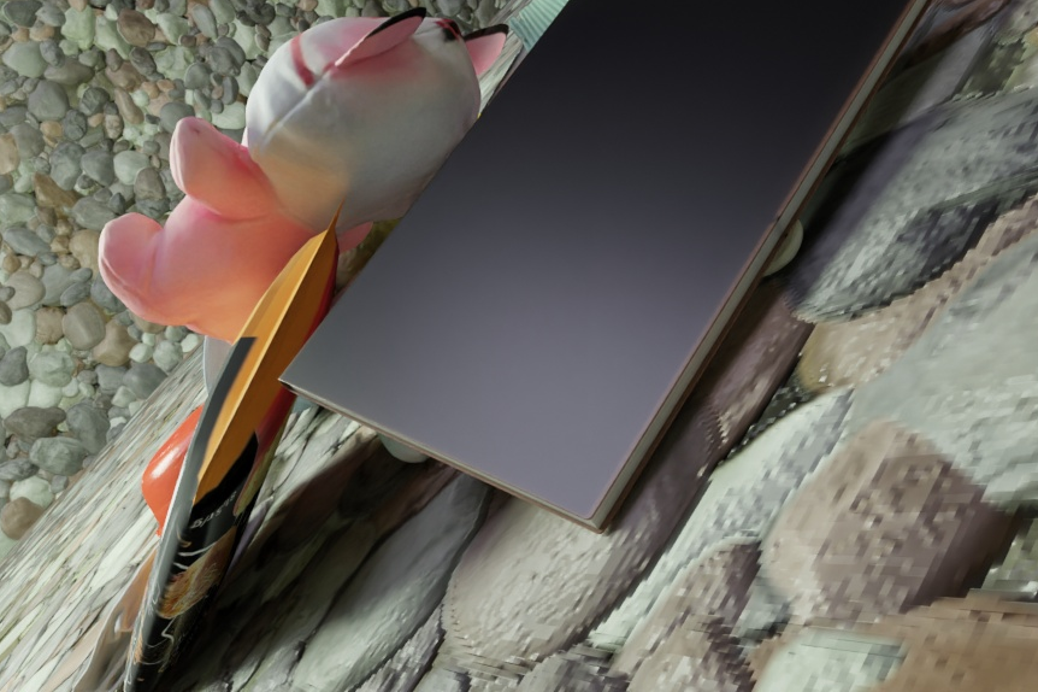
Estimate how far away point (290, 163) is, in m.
0.488
